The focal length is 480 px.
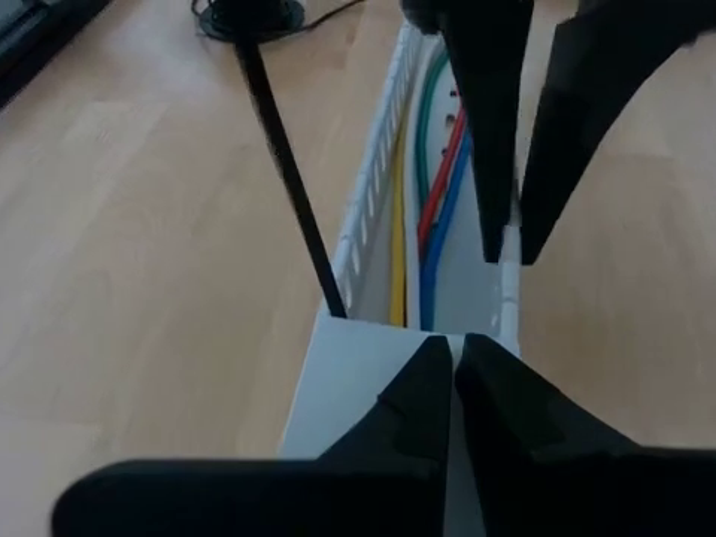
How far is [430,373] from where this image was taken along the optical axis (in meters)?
0.08

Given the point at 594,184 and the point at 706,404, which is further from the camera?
the point at 594,184

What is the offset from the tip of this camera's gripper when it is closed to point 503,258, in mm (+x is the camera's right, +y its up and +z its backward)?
(18, 23, -20)

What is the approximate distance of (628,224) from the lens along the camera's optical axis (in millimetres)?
198

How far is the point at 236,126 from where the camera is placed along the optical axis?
252 mm

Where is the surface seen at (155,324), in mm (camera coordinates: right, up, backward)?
(-72, -20, -180)

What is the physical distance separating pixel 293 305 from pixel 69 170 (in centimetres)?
13.5

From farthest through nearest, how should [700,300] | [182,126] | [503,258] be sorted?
[182,126]
[700,300]
[503,258]

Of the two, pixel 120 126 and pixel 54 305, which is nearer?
pixel 54 305

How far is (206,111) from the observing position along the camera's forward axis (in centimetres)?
26.1

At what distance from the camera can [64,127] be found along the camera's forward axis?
0.26 metres

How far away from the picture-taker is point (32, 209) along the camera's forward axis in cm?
22.1

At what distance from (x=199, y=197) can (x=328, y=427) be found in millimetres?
149

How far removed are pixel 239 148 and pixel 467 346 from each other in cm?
18.2

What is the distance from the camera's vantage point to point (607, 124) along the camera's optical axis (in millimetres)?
117

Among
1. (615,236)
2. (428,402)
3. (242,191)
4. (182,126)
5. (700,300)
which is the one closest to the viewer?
(428,402)

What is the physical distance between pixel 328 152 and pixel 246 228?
58 millimetres

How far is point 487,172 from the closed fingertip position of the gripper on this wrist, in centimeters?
5.1

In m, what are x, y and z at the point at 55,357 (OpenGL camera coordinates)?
(-0.102, -0.030, -0.174)

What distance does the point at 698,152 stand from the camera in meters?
0.23

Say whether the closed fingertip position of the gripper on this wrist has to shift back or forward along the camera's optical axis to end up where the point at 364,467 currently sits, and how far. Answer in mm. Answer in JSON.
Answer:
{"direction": "back", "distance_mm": 73}

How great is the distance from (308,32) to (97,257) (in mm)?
194

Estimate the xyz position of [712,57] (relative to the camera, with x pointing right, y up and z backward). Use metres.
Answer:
(0.219, 0.131, -0.277)

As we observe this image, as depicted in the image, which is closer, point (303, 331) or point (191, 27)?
point (303, 331)

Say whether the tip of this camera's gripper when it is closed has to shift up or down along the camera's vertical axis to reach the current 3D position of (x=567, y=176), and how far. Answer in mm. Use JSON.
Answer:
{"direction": "up", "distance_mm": 45}

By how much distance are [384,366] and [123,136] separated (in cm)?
20.5

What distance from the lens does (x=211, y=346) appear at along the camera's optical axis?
173 mm
